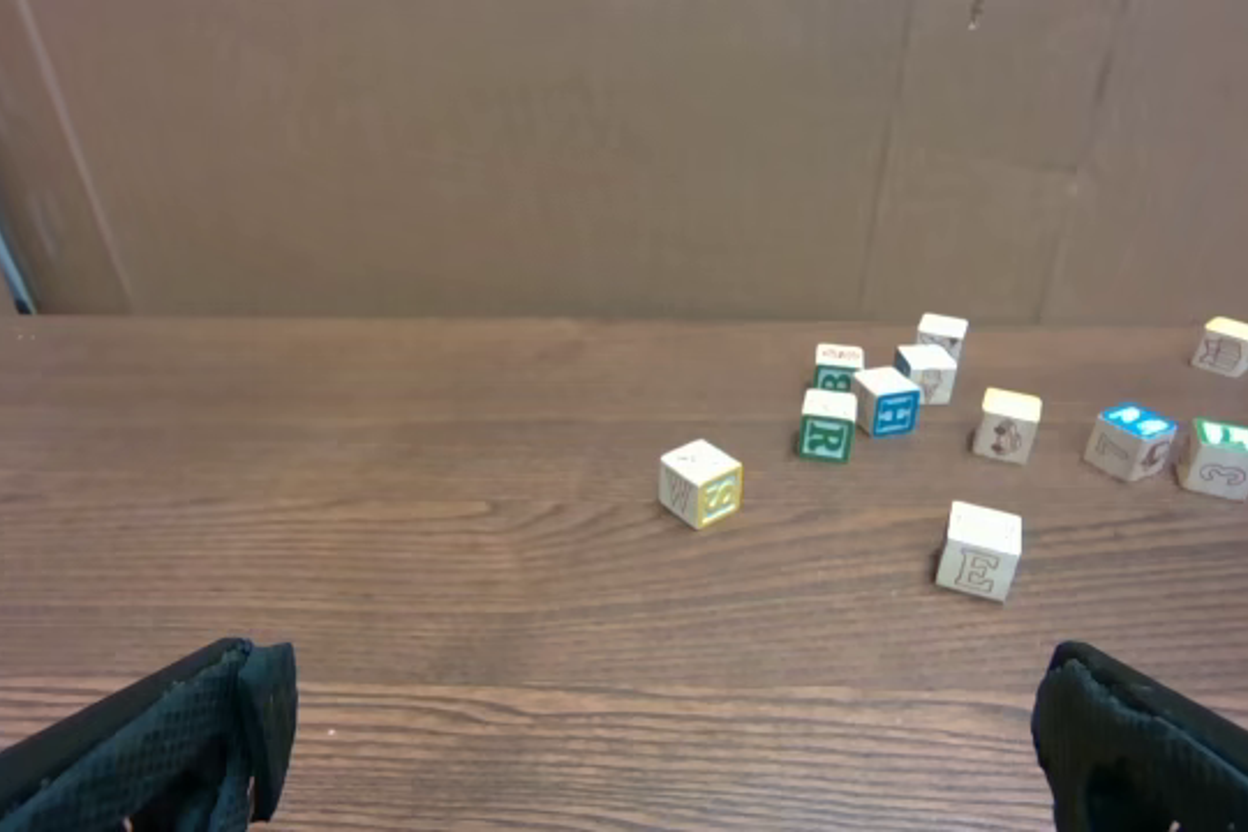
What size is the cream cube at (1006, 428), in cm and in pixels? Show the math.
Actual span ≈ 3.9 cm
Edges: (999, 458), (1016, 393)
Span in the image = sqrt((1016 - 999)^2 + (458 - 393)^2) = 67 px
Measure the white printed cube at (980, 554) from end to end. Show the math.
Actual span ≈ 3.9 cm
Edges: (971, 592), (992, 509)
Span in the image = sqrt((992 - 971)^2 + (592 - 509)^2) = 86 px
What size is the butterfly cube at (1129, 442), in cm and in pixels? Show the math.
Actual span ≈ 4.2 cm
Edges: (1096, 428), (1168, 459)
Span in the image = sqrt((1168 - 1096)^2 + (459 - 428)^2) = 78 px
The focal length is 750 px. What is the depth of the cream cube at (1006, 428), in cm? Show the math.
Distance = focal length * actual span / span in the image = 750 * 3.9 / 67 = 43.7 cm
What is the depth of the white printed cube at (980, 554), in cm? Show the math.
Distance = focal length * actual span / span in the image = 750 * 3.9 / 86 = 34.0 cm
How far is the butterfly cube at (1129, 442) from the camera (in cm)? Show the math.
Distance = focal length * actual span / span in the image = 750 * 4.2 / 78 = 40.4 cm
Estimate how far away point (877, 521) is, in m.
0.392
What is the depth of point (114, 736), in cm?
6.9
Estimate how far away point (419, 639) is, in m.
0.322
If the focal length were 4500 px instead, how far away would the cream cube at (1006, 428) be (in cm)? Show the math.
Distance = focal length * actual span / span in the image = 4500 * 3.9 / 67 = 261.9 cm
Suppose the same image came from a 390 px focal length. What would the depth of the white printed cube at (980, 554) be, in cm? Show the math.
Distance = focal length * actual span / span in the image = 390 * 3.9 / 86 = 17.7 cm
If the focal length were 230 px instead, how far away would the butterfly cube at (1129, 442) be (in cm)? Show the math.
Distance = focal length * actual span / span in the image = 230 * 4.2 / 78 = 12.4 cm
